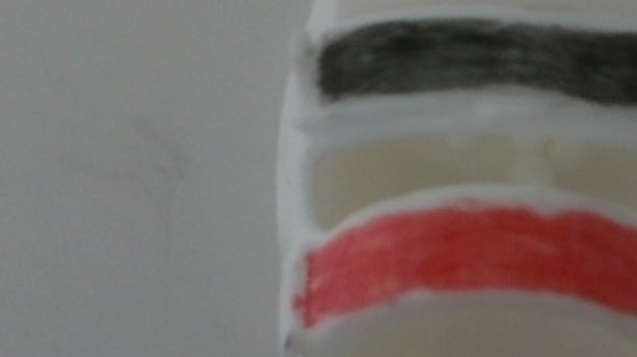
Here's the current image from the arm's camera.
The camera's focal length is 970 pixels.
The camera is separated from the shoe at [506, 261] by 9.2 cm.
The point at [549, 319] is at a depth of 9.2 cm.
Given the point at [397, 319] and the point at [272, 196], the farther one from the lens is the point at [272, 196].
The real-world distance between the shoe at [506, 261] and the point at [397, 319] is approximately 1.2 cm.
